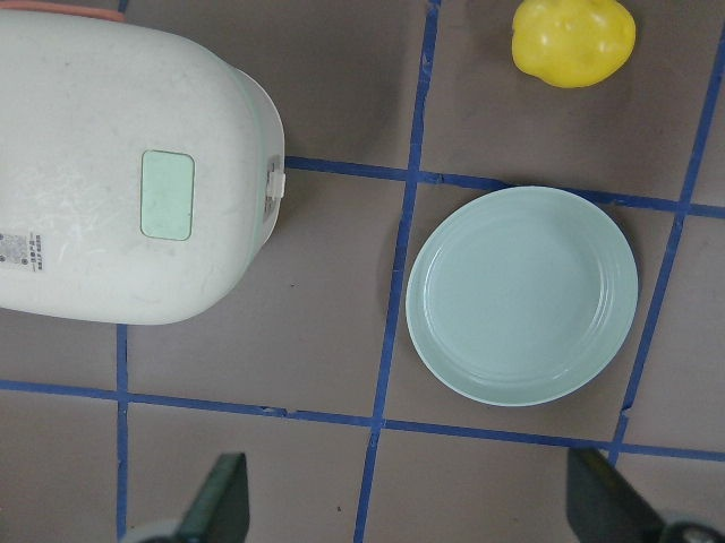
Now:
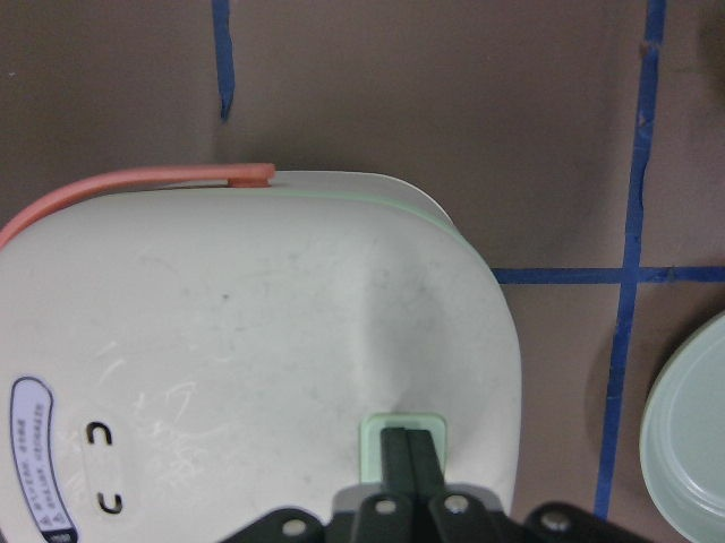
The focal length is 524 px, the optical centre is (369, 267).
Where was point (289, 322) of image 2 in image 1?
[103, 84]
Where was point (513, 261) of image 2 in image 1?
[329, 155]
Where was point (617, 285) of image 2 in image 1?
[403, 182]
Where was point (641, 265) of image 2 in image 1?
[420, 169]
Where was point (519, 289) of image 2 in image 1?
[333, 177]
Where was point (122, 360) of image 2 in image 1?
[0, 97]
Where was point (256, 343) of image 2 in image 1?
[83, 95]
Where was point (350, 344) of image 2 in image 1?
[138, 102]
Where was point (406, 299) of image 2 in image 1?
[173, 80]
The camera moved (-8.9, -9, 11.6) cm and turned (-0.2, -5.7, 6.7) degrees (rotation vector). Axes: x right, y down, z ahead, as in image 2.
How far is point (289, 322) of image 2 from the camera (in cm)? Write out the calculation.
In image 1: (103, 84)
Lens distortion: small
Corrected for the turn = (103, 84) rotated by (0.2, 5.7, -6.7) degrees = (147, 118)
Shift in y = 118 - 322 = -204 px
Pixels from centre = 118 - 267 = -149 px
Depth = (focal length × move down - pixels from centre × move ahead) / shift = (524 × (-9) - (-149) × 11.6) / (-204) = (-4716 - (-1728.4)) / (-204) = -2987.6 / (-204) = 14.6 cm
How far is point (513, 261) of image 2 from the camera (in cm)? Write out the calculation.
In image 1: (329, 155)
Lens distortion: small
Corrected for the turn = (329, 155) rotated by (0.2, 5.7, -6.7) degrees = (368, 156)
Shift in x = 368 - 513 = -145 px
Pixels from centre = 368 - 369 = -1 px
Depth = (focal length × move right - pixels from centre × move ahead) / shift = (524 × (-8.9) - (-1) × 11.6) / (-145) = (-4663.6 - (-11.6)) / (-145) = -4652 / (-145) = 32.1 cm
